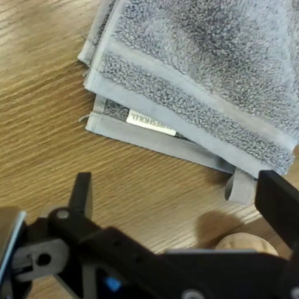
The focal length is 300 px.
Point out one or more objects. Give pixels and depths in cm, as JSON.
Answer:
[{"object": "sewn-in label", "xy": [151, 121], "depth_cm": 23.4}]

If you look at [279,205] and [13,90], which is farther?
[13,90]

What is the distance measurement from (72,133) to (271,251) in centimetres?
18.5

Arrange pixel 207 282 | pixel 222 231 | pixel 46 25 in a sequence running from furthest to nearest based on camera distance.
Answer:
1. pixel 222 231
2. pixel 46 25
3. pixel 207 282

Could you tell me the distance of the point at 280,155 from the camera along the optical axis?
238 mm

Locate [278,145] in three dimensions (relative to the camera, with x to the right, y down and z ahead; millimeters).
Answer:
(96, -3, 237)

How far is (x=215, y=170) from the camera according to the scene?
26.0cm

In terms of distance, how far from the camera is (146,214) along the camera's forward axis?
0.256 m

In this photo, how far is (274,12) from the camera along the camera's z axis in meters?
0.232

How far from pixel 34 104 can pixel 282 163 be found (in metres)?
0.190

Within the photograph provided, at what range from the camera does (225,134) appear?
0.760ft

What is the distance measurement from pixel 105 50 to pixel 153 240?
161mm

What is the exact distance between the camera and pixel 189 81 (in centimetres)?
22.4

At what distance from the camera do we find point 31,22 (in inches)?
8.04

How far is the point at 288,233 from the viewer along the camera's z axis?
142 millimetres

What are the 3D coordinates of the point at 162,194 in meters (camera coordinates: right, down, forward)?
(0.011, 0.038, 0.255)

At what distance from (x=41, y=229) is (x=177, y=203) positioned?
163 mm

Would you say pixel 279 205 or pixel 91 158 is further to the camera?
pixel 91 158
